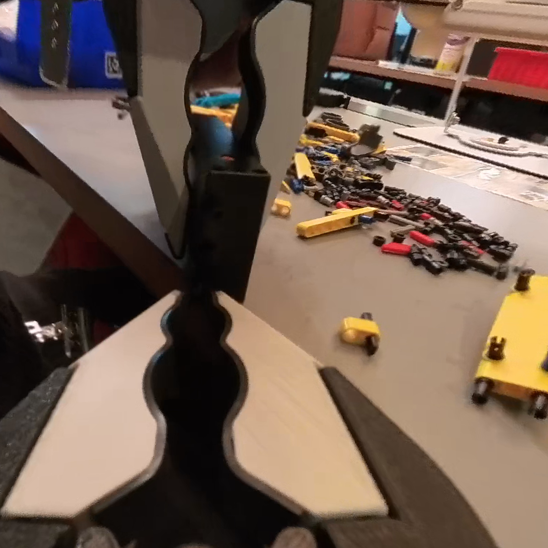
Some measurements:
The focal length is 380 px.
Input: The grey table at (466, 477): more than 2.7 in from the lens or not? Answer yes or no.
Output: Yes
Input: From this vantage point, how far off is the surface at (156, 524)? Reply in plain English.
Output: I'd estimate 3.8 in.
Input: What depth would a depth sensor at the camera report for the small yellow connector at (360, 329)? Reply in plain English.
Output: 6.4 in from the camera.
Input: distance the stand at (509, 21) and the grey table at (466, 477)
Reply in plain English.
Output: Roughly 20.9 in in a straight line.
